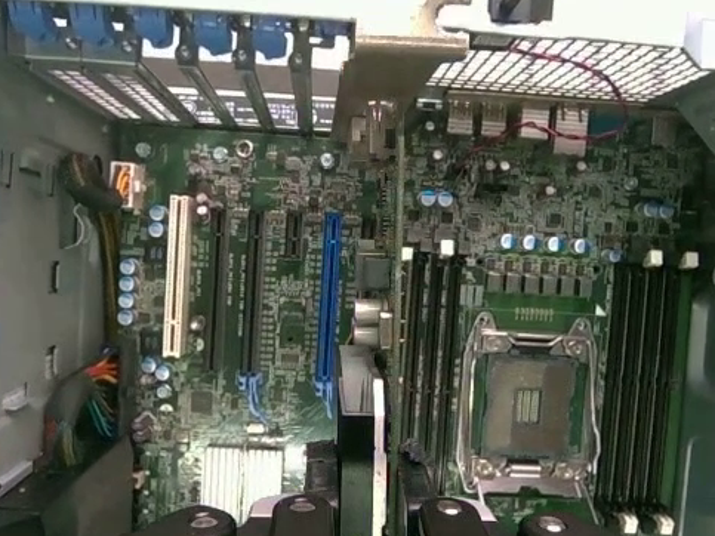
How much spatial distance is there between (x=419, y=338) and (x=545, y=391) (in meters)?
0.08

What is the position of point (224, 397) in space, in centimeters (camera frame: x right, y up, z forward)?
(-7.4, -7.2, 31.9)

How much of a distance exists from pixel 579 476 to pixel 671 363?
0.269 ft

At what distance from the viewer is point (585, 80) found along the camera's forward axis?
10.34 inches

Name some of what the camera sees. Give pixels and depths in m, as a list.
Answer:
- gpu [363, 502]: 0.129 m

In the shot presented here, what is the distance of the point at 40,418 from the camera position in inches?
9.71

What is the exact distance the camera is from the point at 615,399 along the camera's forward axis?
0.33m

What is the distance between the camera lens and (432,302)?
0.32 meters

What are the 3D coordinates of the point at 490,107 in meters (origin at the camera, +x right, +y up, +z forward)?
(0.069, 0.083, 0.307)

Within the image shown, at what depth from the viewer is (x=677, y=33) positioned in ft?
0.58

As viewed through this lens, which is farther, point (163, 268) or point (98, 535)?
point (163, 268)

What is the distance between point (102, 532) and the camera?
10.23 inches

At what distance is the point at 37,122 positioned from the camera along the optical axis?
0.23 meters

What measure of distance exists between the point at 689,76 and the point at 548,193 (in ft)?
0.29

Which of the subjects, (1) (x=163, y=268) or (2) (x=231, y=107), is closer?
(2) (x=231, y=107)

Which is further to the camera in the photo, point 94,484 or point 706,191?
point 706,191

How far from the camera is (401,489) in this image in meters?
0.12

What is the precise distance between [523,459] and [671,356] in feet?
0.33
